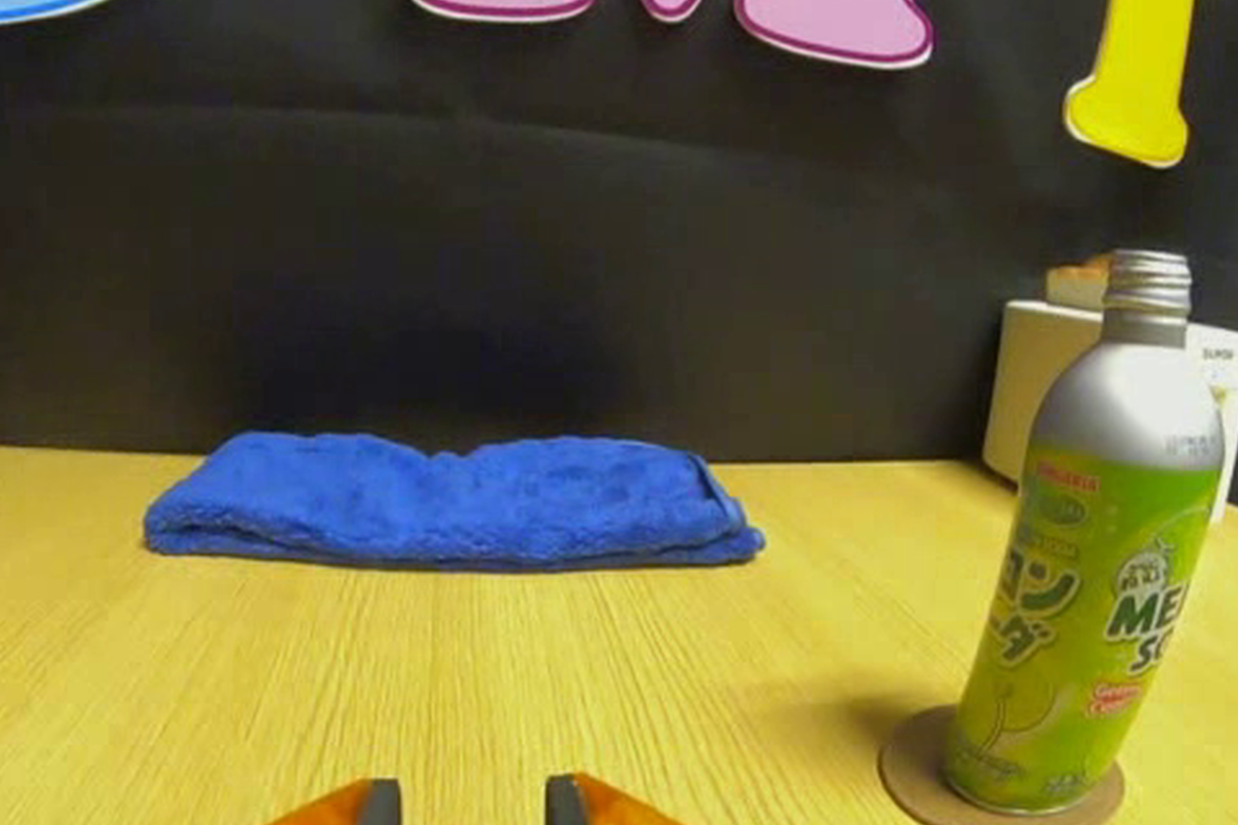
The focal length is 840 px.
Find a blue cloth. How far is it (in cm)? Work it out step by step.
Position in the image: (533, 505)
Edges: (161, 498), (740, 507)
Span in pixels = √((740 - 161)² + (507 - 498)²) = 579 px
True span ≈ 32.8 cm
Depth = focal length × true span / span in pixels = 840 × 32.8 / 579 = 47.6 cm
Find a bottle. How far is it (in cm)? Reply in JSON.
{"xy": [1130, 435], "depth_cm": 17.0}
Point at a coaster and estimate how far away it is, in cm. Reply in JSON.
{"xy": [911, 759], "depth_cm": 24.0}
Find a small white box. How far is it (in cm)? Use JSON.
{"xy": [1050, 332], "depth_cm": 55.2}
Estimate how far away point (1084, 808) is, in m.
0.192
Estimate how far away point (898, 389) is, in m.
0.630
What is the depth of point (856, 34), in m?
0.508
